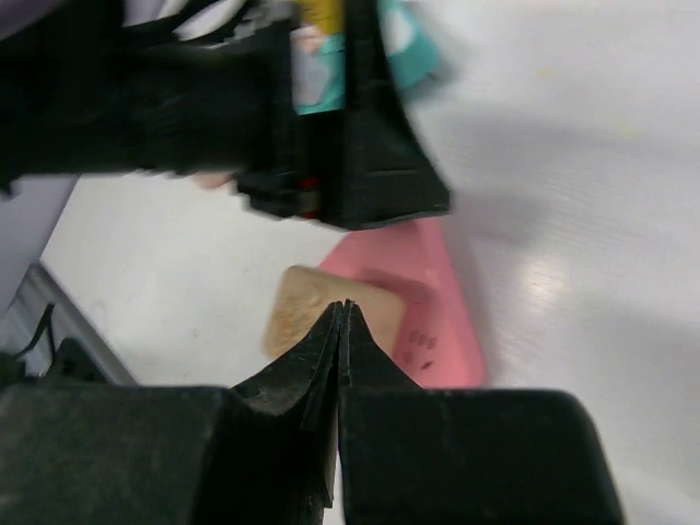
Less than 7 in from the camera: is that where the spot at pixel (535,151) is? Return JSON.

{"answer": false}

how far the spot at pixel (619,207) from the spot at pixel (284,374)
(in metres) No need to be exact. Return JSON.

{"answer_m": 0.24}

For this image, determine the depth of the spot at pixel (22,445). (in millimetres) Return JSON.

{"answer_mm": 31}

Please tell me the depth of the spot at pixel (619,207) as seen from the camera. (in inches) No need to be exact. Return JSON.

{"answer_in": 10}

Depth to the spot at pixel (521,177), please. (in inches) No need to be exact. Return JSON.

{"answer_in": 11}

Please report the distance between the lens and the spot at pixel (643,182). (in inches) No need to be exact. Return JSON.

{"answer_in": 10}

